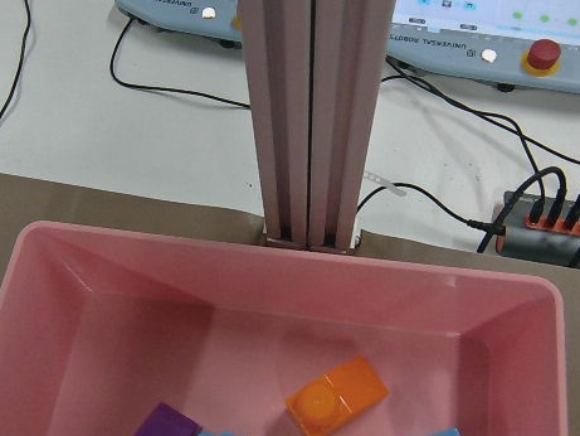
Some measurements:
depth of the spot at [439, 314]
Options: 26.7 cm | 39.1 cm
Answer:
39.1 cm
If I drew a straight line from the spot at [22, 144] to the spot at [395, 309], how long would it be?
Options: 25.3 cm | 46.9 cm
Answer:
46.9 cm
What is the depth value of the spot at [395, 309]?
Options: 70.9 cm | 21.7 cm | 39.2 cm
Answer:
39.2 cm
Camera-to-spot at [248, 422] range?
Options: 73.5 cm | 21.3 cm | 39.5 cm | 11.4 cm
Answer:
39.5 cm
